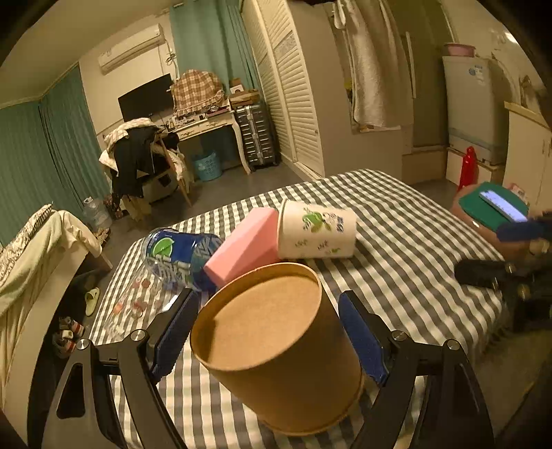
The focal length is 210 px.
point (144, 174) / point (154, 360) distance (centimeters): 166
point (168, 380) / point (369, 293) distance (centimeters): 21
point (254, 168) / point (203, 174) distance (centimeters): 60
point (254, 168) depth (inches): 88
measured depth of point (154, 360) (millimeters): 60
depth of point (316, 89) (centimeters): 87
